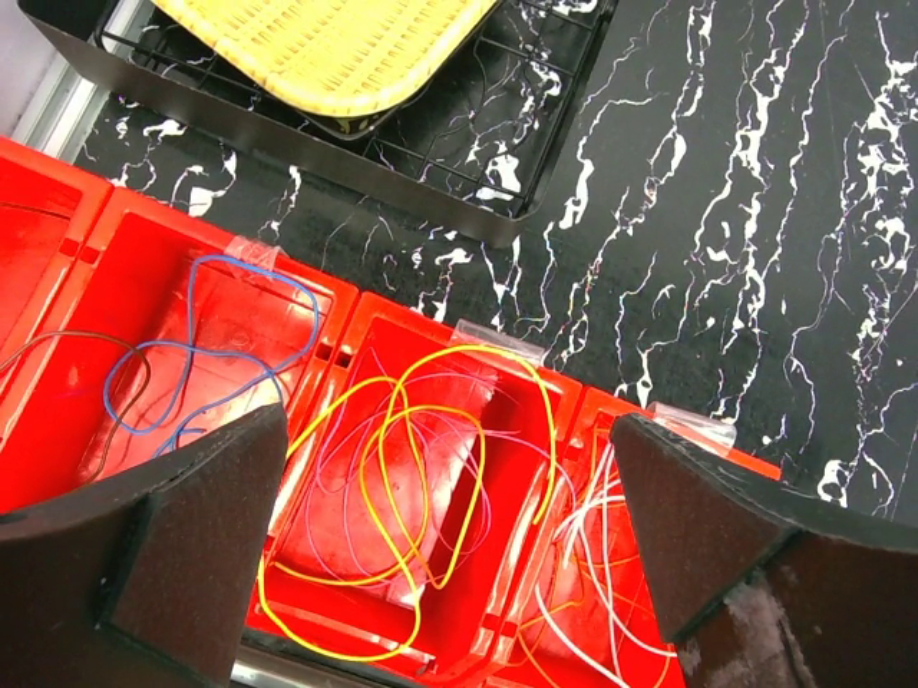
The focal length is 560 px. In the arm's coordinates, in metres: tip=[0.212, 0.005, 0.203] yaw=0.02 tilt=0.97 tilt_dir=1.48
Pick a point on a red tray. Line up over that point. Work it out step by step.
Red tray: at (365, 622)
Spot straight below the gripper: (406, 411)
Gap right in the picture: about -0.020 m
Gap up in the picture: about -0.112 m
Picture right, in the arm's axes = (cos(yaw), sin(yaw)) = (cos(0.02), sin(0.02)) = (1.000, 0.020)
Picture up, in the arm's axes = (-sin(yaw), cos(yaw)) = (-0.020, 1.000)
Move = gap right * picture right + gap up * picture up = -0.020 * (1.000, 0.020) + (-0.112) * (-0.020, 1.000) = (-0.018, -0.112) m
Goal = tip + move = (0.212, 0.005) + (-0.018, -0.112) = (0.194, -0.107) m
Length of the move = sqrt((-0.018)^2 + (-0.112)^2) = 0.113 m
Lined up already (within 0.02 m)? 0.113 >= 0.02, so no
